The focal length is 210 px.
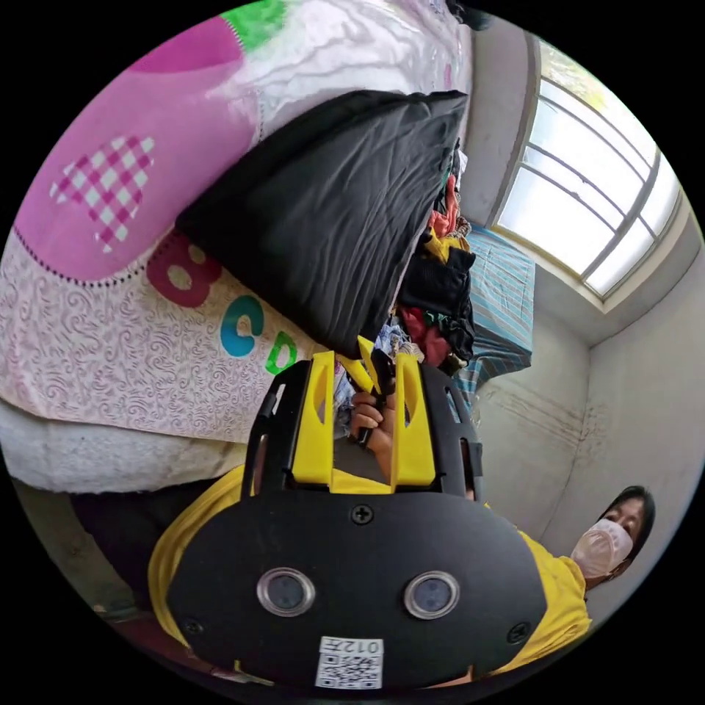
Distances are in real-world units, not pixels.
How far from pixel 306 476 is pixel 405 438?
0.038 metres

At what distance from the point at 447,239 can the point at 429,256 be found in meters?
0.170

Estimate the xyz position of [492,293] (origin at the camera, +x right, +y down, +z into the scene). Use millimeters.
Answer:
(1163, -554, 1460)

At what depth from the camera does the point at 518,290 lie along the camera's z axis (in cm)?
149.9

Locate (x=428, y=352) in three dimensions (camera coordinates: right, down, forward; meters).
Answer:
(0.353, -0.033, 0.946)

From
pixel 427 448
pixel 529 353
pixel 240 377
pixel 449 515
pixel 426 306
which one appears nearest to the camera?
pixel 449 515

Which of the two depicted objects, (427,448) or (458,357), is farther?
(458,357)

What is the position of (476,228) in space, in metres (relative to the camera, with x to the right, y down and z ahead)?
(1.362, -1.459, 1.796)

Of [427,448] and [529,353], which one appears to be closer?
[427,448]

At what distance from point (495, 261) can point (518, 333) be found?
0.809 meters

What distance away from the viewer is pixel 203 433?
0.434ft

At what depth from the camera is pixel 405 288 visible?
0.801m

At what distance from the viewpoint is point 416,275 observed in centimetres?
78.6

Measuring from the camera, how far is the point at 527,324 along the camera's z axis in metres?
1.378

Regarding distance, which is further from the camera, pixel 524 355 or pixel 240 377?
pixel 524 355

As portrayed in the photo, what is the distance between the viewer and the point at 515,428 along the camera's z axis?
180.5 cm

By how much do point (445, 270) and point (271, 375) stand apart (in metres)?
0.891

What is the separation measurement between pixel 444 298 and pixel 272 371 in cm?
90.0

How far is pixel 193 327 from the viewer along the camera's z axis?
11.1 centimetres

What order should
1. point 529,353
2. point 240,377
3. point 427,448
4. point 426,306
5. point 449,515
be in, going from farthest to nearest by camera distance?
point 529,353
point 426,306
point 240,377
point 427,448
point 449,515

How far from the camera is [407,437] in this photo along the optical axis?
7.4 centimetres

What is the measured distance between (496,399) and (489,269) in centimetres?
136.3

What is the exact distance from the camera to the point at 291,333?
0.216 meters
